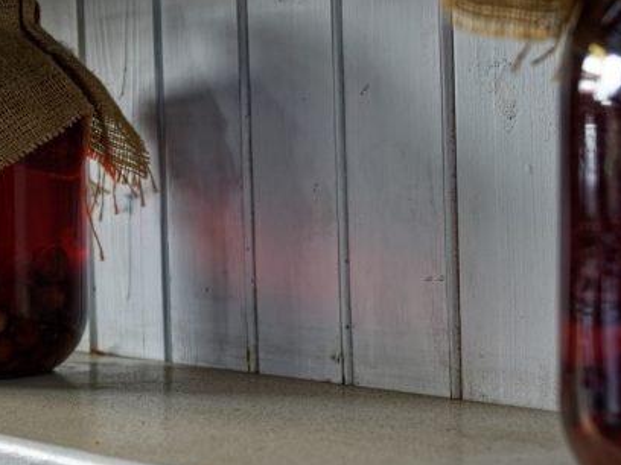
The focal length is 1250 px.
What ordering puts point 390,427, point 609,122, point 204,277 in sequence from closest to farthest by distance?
point 609,122 < point 390,427 < point 204,277

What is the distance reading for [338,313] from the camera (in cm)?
89

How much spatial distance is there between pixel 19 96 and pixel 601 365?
1.72 feet

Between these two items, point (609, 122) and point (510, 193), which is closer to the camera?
point (609, 122)

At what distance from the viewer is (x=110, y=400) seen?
2.67 feet

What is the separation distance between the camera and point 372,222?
34.1 inches

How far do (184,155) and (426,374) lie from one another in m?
0.29

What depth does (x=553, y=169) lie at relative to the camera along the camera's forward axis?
0.76 metres

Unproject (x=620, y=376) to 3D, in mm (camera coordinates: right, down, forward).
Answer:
(122, 57, 496)

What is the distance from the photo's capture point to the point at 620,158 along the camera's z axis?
506 millimetres

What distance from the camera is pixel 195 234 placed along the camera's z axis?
1.00 metres

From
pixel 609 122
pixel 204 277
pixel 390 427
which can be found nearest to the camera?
pixel 609 122

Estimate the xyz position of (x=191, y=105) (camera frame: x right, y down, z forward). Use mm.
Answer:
(-95, -102, 999)

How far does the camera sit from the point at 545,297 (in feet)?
2.54

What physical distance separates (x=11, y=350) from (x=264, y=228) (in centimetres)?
21

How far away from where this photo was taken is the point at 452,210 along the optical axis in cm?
82

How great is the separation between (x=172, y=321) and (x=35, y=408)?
265 millimetres

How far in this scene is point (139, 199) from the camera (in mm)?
1057

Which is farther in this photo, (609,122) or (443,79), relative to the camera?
(443,79)

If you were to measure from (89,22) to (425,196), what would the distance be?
0.41 m

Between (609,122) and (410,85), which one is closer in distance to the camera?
(609,122)

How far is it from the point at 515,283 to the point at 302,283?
185 millimetres

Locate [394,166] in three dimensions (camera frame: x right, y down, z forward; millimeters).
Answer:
(57, -45, 850)
